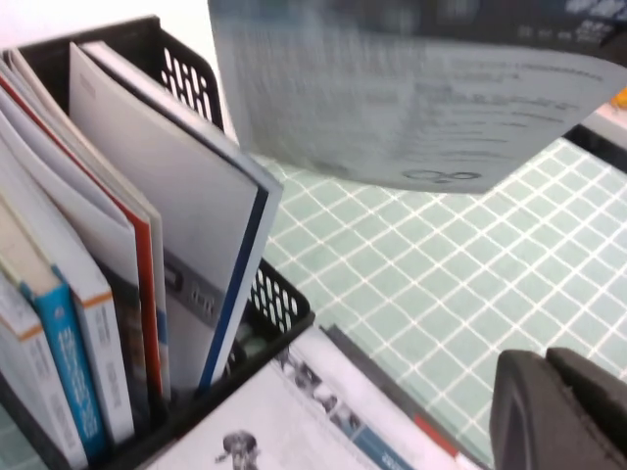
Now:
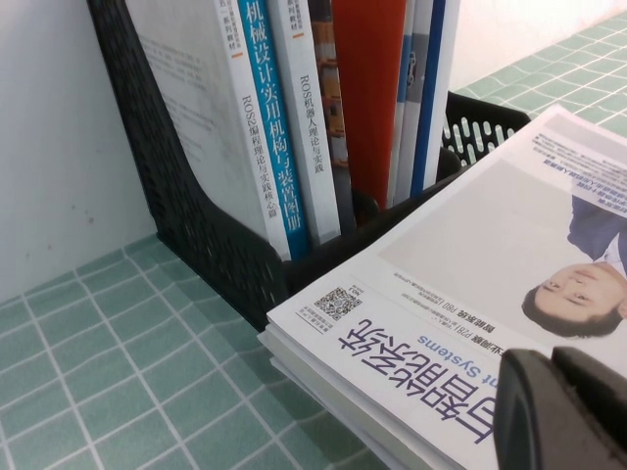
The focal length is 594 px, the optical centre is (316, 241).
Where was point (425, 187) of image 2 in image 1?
[213, 380]
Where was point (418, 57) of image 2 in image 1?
[216, 302]
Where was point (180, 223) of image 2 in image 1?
out of view
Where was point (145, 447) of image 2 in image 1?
out of view
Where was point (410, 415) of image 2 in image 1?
out of view
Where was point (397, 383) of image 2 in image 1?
out of view
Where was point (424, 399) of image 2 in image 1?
out of view
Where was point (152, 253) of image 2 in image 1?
out of view
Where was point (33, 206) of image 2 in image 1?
out of view
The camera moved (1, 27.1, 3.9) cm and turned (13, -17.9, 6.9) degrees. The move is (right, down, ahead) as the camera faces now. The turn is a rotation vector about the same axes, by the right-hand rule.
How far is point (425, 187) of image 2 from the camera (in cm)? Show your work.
In image 1: (213, 380)
Lens distortion: small
With the camera's turn undone = (213, 380) rotated by (-13, 17.9, -6.9) degrees = (428, 534)
Shift in y = 534 − 187 = 347 px
Pixels from centre = 534 − 241 = 293 px
Depth = (focal length × move down − pixels from centre × move ahead) ÷ shift = (594 × 27.1 − 293 × 3.9) ÷ 347 = (16097.4 − 1142.7) ÷ 347 = 14954.7 ÷ 347 = 43.1 cm
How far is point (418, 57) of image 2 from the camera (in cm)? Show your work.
In image 1: (216, 302)
Lens distortion: small
With the camera's turn undone = (216, 302) rotated by (-13, 17.9, -6.9) degrees = (420, 445)
Shift in y = 445 − 57 = 388 px
Pixels from centre = 445 − 241 = 204 px
Depth = (focal length × move down − pixels from centre × move ahead) ÷ shift = (594 × 27.1 − 204 × 3.9) ÷ 388 = (16097.4 − 795.6) ÷ 388 = 15301.8 ÷ 388 = 39.4 cm
